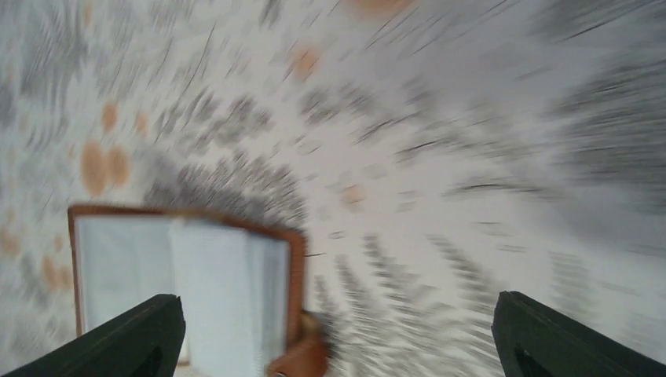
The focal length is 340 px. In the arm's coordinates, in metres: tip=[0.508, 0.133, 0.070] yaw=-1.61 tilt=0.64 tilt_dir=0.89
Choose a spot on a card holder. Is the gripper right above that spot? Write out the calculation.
Card holder: pixel (206, 257)
Where the gripper would land: (410, 262)
Offset right in the image ≈ -0.111 m
Offset up in the image ≈ -0.008 m
Image right, in the arm's axes = (cos(yaw), sin(yaw)) = (cos(-1.61), sin(-1.61)) = (-0.039, -0.999)
Image up, in the arm's axes = (-sin(yaw), cos(yaw)) = (0.999, -0.039)
Move = offset right · image right + offset up · image up = -0.111 · (-0.039, -0.999) + (-0.008) · (0.999, -0.039) = (-0.004, 0.111) m
Goal = tip + move = (0.508, 0.133) + (-0.004, 0.111) = (0.504, 0.244) m
Length of the move = √((-0.004)² + 0.111²) = 0.111 m
Lined up (within 0.02 m)? 0.111 ≥ 0.02, so no
